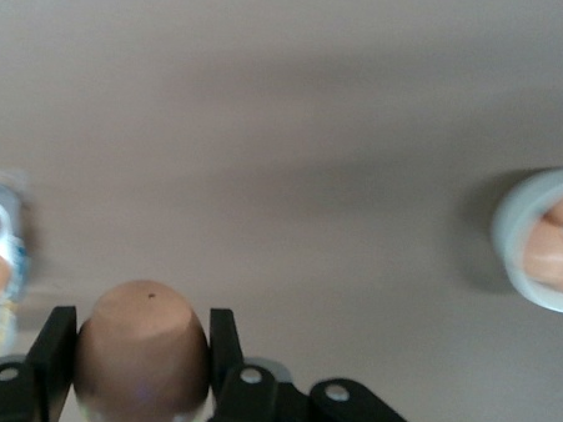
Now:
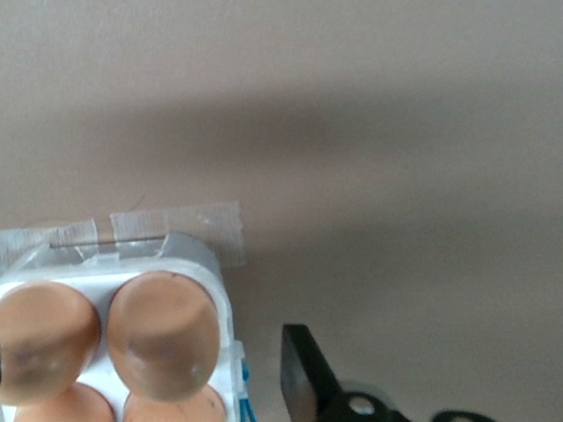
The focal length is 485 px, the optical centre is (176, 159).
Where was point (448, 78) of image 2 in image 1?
[125, 113]
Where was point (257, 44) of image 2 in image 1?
[28, 91]
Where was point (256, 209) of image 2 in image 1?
[34, 173]
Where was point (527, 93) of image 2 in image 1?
[165, 123]
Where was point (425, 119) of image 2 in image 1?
[115, 133]
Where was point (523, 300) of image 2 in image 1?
[175, 227]
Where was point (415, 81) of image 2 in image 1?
[108, 114]
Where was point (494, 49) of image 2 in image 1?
[147, 100]
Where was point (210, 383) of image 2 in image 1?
[2, 255]
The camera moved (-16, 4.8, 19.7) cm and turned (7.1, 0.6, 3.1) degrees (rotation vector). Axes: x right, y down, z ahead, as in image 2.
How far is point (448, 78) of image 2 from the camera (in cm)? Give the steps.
Match in image 1: (125, 113)
Lens distortion: small
Without the rotation = (125, 113) rotated by (-7.1, -0.6, -3.1) degrees = (119, 176)
Shift in x = 119 - 448 = -329 px
Pixels from centre = 119 - 176 = -57 px
Depth = (focal length * move right - pixels from centre * move ahead) / shift = (485 * (-16) - (-57) * 19.7) / (-329) = (-7760 - (-1122.9)) / (-329) = -6637.1 / (-329) = 20.2 cm
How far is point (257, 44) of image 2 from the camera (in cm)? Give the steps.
Match in image 1: (28, 91)
Lens distortion: small
Without the rotation = (28, 91) rotated by (-7.1, -0.6, -3.1) degrees = (22, 160)
Shift in x = 22 - 257 = -235 px
Pixels from centre = 22 - 176 = -154 px
Depth = (focal length * move right - pixels from centre * move ahead) / shift = (485 * (-16) - (-154) * 19.7) / (-235) = (-7760 - (-3033.8)) / (-235) = -4726.2 / (-235) = 20.1 cm
